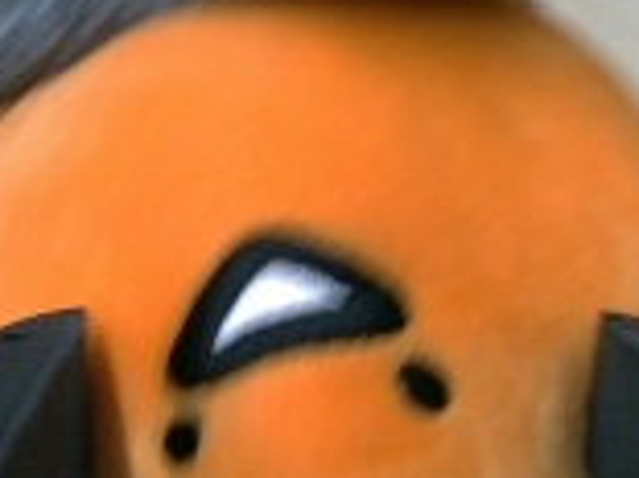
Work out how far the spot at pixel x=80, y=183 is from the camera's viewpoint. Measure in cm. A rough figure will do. approximately 12 cm
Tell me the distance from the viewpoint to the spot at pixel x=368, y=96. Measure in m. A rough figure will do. approximately 0.12 m
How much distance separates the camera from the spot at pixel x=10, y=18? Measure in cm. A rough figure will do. approximately 15 cm
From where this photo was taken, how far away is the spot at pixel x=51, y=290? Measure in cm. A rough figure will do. approximately 10 cm
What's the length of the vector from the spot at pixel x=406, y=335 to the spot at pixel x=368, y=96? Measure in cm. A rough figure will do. approximately 4 cm
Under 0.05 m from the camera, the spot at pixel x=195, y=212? no
